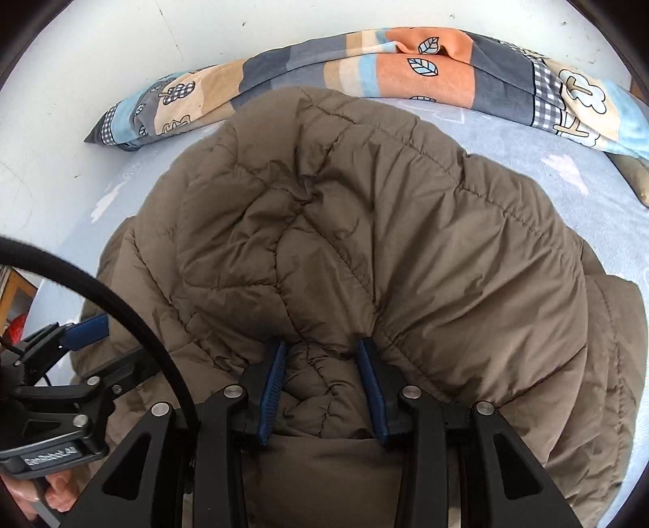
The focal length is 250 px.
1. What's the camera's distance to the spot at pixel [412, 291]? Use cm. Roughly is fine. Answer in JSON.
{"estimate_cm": 10}
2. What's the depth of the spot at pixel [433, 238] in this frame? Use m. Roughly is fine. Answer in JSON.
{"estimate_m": 0.10}
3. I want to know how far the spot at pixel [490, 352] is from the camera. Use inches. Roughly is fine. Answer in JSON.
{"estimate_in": 3}
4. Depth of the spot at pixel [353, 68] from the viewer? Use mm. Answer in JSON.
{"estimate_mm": 310}
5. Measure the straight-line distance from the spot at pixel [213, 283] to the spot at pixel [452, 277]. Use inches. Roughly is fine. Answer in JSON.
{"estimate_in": 5}
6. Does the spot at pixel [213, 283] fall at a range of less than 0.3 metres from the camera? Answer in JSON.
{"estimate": true}
